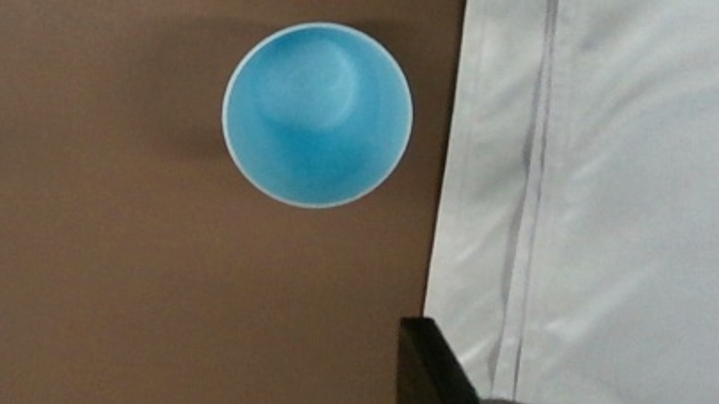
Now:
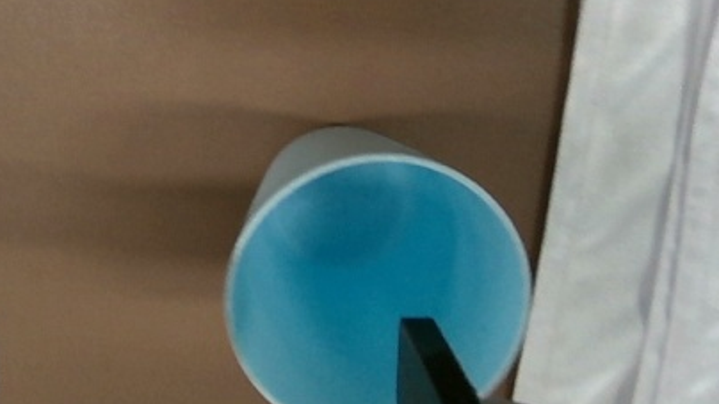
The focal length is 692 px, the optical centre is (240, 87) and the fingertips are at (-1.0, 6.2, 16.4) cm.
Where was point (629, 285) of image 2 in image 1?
[515, 144]
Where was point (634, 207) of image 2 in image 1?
[517, 88]
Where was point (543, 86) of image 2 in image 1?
[449, 1]
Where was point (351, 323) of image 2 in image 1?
[310, 157]
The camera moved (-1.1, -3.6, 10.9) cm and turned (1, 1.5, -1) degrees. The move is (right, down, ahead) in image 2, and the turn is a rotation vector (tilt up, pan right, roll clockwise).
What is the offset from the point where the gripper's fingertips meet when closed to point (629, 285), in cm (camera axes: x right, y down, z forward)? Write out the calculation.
Match in image 1: (515, 144)
Lens distortion: small
With the camera's turn undone = (515, 144) rotated by (-1, -1.5, 1) degrees = (494, 160)
Parallax in x = 494 - 629 = -135 px
Pixels from centre = 494 - 240 = 254 px
Depth = (focal length × move right - pixels from centre × move ahead) / parallax = (692 × (-1.1) - 254 × 10.9) / (-135) = (-761.2 - 2768.6) / (-135) = -3529.8 / (-135) = 26.1 cm
Right of the camera = (x - centre x) × depth / focal length = (629 - 240) × 26.1 / 692 = 14.7 cm
Down from the camera = (y - centre y) × depth / focal length = (285 - 87) × 26.1 / 692 = 7.5 cm
From the fingertips = (right, down, depth) - fingertips = (14.7, 7.5, 26.1) - (-1.0, 6.2, 16.4) = (15.7, 1.3, 9.7) cm
Between the fingers? no
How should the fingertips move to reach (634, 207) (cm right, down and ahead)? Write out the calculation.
Match in image 1: (517, 88)
Lens distortion: small
With the camera's turn undone = (517, 88) rotated by (-1, -1.5, 1) degrees = (496, 105)
Parallax in x = 496 - 634 = -138 px
Pixels from centre = 496 - 240 = 256 px
Depth = (focal length × move right - pixels from centre × move ahead) / parallax = (692 × (-1.1) - 256 × 10.9) / (-138) = (-761.2 - 2790.4) / (-138) = -3551.6 / (-138) = 25.7 cm
Right of the camera ≈ 14.8 cm
Down from the camera ≈ 4.5 cm
From the fingertips = (right, down, depth) - fingertips = (14.8, 4.5, 25.7) - (-1.0, 6.2, 16.4) = (15.8, -1.7, 9.3) cm
Between the fingers? no
